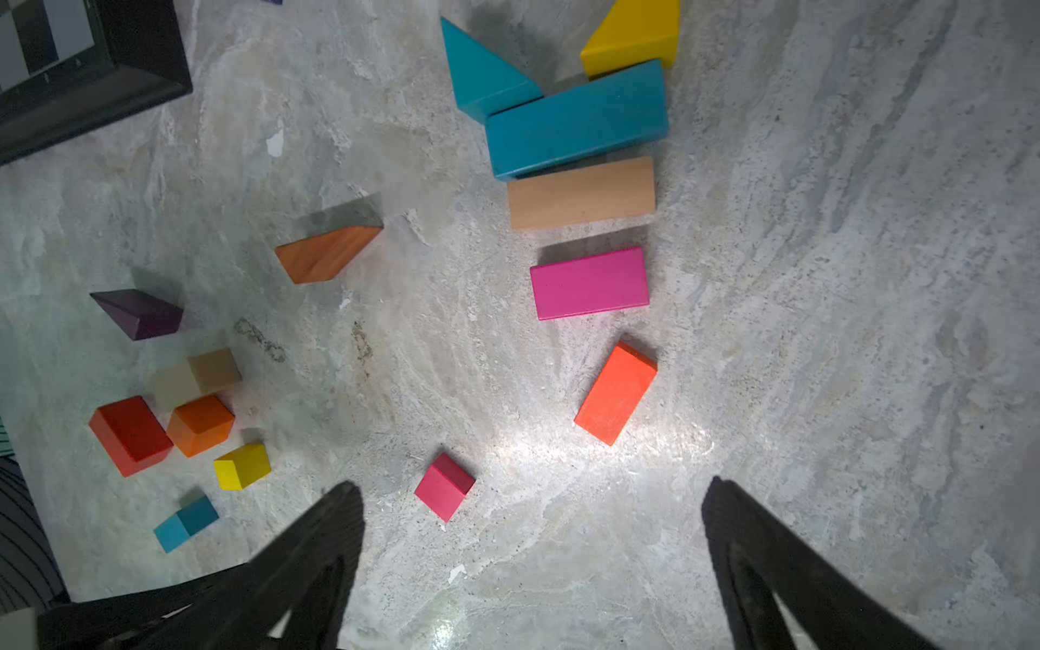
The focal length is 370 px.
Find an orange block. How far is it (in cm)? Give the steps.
Location: (614, 393)
Endpoints: (593, 435), (640, 352)
Size in pixels = sqrt((640 - 593)^2 + (435 - 352)^2) = 95 px
True size: about 5.1 cm
Distance = focal length * true size / size in pixels = 370 * 5.1 / 95 = 19.9 cm
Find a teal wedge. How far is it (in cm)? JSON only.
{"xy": [483, 76], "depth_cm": 17.9}
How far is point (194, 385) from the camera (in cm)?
27.8
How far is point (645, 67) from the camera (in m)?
0.171
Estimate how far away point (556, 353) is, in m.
0.216
